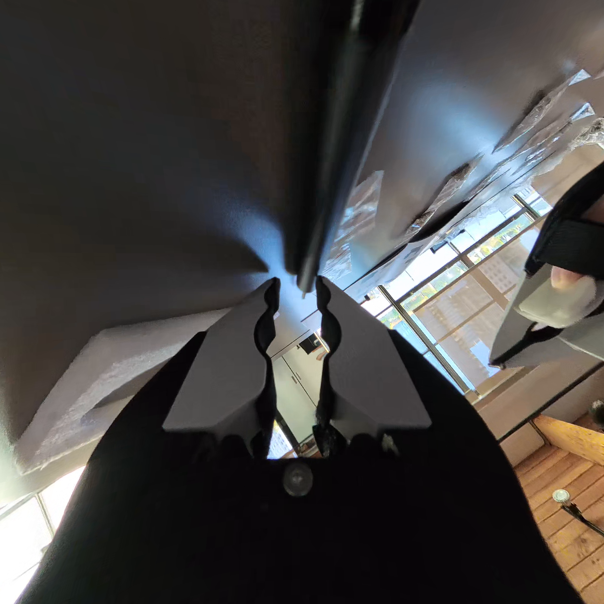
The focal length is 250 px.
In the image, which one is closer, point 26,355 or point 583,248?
point 26,355

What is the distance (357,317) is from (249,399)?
2.07 inches

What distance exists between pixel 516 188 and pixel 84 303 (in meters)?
1.003

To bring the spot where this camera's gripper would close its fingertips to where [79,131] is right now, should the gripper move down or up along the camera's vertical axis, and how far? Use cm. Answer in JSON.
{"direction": "up", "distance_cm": 1.7}

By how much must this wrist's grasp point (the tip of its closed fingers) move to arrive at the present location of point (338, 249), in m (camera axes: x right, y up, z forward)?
(0.029, 0.026, 0.035)

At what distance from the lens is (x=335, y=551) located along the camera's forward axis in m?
0.041

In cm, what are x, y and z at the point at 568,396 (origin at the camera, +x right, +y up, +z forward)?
(312.5, -111.0, 296.7)

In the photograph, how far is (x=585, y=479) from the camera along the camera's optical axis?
7.691ft

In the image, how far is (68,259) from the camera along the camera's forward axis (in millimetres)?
64

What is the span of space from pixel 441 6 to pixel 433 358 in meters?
3.956

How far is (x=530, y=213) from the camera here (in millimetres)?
3732

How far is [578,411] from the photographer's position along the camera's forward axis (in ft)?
9.674

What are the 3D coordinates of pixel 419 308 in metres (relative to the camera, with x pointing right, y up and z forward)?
(1.685, -0.088, 3.624)

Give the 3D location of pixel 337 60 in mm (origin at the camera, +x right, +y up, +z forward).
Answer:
(8, 54, 57)

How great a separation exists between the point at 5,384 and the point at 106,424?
77 mm

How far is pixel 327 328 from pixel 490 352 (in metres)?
0.136

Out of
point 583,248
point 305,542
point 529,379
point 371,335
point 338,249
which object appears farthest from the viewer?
point 529,379

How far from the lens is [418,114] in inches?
4.26

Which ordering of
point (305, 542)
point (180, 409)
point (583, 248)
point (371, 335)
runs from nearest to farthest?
point (305, 542) < point (180, 409) < point (371, 335) < point (583, 248)

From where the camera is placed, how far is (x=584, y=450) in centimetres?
243.4

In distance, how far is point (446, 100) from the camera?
0.112 metres

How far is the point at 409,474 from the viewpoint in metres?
0.051

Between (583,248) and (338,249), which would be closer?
(583,248)

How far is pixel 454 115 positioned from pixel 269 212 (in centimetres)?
11.3

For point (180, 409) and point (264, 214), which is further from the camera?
point (264, 214)

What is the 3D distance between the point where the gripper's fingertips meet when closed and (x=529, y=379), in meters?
4.144

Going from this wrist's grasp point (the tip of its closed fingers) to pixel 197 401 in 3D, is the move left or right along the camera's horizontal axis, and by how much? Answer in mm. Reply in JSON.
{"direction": "left", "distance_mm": 27}
